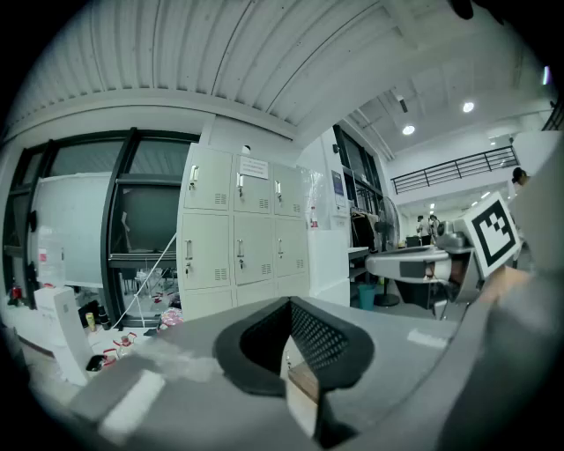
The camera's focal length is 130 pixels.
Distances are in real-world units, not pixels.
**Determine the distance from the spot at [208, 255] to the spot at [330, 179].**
about 2.13 m

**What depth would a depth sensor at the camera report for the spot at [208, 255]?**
about 0.67 m

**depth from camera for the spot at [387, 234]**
about 1.46 m

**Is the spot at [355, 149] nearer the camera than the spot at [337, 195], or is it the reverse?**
the spot at [337, 195]

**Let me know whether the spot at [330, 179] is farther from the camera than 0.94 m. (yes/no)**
yes

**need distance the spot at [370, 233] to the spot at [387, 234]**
about 0.60 m

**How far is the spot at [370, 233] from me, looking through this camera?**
about 2.04 m

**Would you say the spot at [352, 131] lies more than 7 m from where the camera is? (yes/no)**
no

